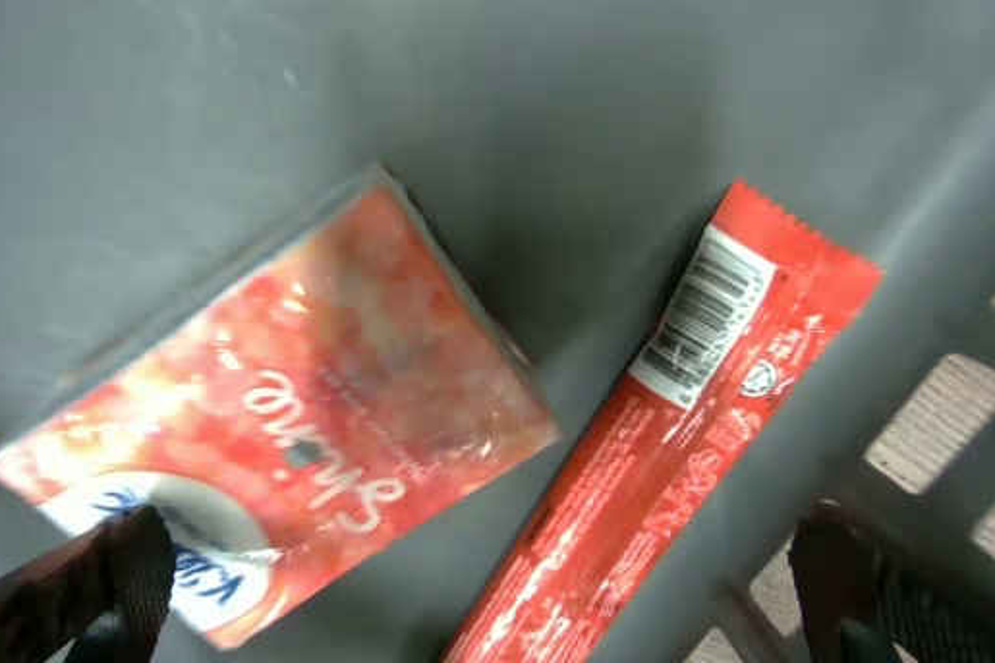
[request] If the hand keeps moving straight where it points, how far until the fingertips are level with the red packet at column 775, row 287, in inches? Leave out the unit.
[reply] 1.4
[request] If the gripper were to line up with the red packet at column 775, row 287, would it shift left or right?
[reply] right
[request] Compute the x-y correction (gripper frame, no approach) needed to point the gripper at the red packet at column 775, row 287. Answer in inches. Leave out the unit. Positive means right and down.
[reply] (2.2, -1.0)
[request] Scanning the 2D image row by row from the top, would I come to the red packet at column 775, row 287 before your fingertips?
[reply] yes
